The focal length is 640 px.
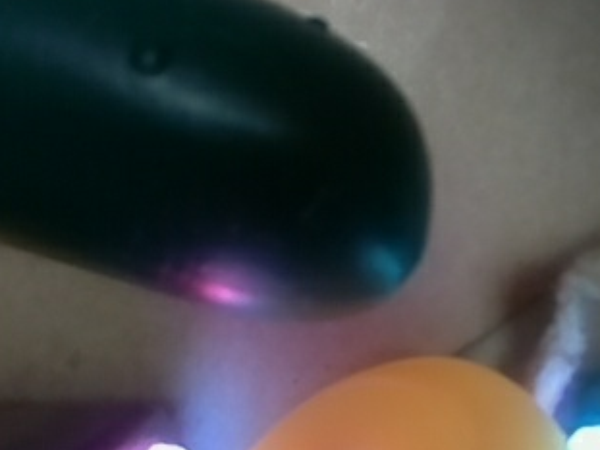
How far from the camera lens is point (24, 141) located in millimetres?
42

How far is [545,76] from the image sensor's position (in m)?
0.060

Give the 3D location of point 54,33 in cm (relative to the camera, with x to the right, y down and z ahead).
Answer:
(-1.5, -1.2, 3.9)

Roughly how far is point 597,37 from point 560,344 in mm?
30

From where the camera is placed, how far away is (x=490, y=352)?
62 millimetres

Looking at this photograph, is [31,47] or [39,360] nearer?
[31,47]

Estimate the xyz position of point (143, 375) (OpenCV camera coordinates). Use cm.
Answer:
(-1.5, 1.4, 6.2)

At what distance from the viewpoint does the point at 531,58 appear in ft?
0.196

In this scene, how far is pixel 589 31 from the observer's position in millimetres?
59

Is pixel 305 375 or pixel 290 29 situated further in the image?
pixel 305 375

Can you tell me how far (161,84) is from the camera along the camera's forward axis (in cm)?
3.9

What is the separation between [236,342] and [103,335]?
13mm

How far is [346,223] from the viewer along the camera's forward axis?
1.63 inches

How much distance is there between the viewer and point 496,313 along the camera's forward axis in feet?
0.201

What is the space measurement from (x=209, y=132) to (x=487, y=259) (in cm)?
3.3

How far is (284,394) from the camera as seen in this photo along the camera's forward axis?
0.204 ft

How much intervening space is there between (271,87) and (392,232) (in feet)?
0.040

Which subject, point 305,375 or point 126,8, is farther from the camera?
point 305,375

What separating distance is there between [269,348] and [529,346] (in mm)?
26

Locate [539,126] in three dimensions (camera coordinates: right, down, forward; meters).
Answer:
(0.023, -0.010, 0.060)

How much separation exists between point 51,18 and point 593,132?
4.9cm
